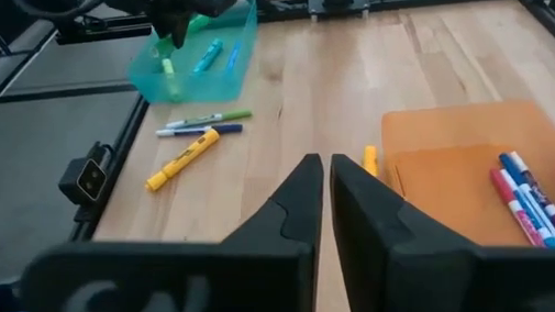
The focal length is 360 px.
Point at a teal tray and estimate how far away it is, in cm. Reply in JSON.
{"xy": [211, 86], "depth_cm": 58.4}
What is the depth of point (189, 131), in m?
0.552
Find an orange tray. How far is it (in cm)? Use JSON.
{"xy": [445, 143], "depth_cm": 46.7}
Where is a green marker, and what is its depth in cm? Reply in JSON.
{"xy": [241, 113], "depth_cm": 57.0}
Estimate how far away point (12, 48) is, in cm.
269.4
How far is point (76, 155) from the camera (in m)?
1.775
